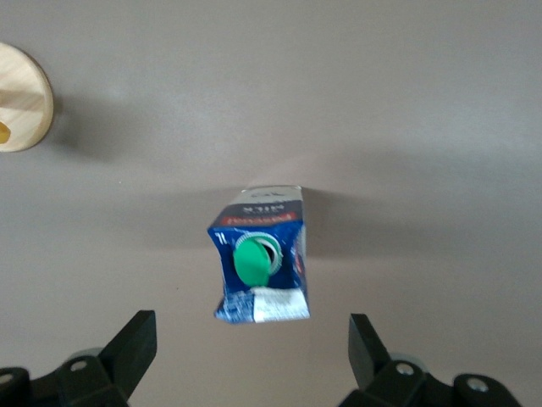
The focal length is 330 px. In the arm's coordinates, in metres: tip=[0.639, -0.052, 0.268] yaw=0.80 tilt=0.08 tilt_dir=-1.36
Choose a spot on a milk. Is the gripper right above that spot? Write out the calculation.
Milk: pixel (259, 264)
Spot straight below the gripper: (262, 285)
Gap right in the image: about -0.001 m
Gap up in the image: about 0.014 m
Image right, in the arm's axes = (cos(yaw), sin(yaw)) = (cos(0.80), sin(0.80)) = (0.697, 0.717)
Image up, in the arm's axes = (-sin(yaw), cos(yaw)) = (-0.717, 0.697)
Move = gap right * image right + gap up * image up = -0.001 * (0.697, 0.717) + 0.014 * (-0.717, 0.697) = (-0.011, 0.009) m
Target = tip + move = (0.639, -0.052) + (-0.011, 0.009) = (0.628, -0.043) m
Length of the move = sqrt((-0.011)^2 + 0.009^2) = 0.014 m
Lined up (within 0.02 m)? 0.014 < 0.02, so yes
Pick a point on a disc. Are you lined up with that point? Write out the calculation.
Disc: pixel (21, 110)
Spot straight below the gripper: (262, 285)
Gap right in the image: about -0.298 m
Gap up in the image: about 0.147 m
Image right, in the arm's axes = (cos(yaw), sin(yaw)) = (cos(0.80), sin(0.80)) = (0.697, 0.717)
Image up, in the arm's axes = (-sin(yaw), cos(yaw)) = (-0.717, 0.697)
Move = gap right * image right + gap up * image up = -0.298 * (0.697, 0.717) + 0.147 * (-0.717, 0.697) = (-0.313, -0.111) m
Target = tip + move = (0.639, -0.052) + (-0.313, -0.111) = (0.326, -0.163) m
Length of the move = sqrt((-0.313)^2 + (-0.111)^2) = 0.332 m
Lined up (within 0.02 m)? 0.332 >= 0.02, so no
